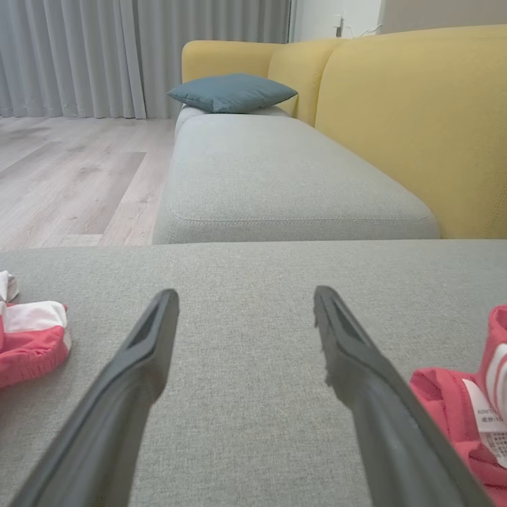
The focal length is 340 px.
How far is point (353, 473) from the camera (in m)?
0.199
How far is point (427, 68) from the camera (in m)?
0.772
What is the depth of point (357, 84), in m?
1.124
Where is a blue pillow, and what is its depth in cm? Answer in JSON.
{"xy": [233, 92], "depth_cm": 156.7}
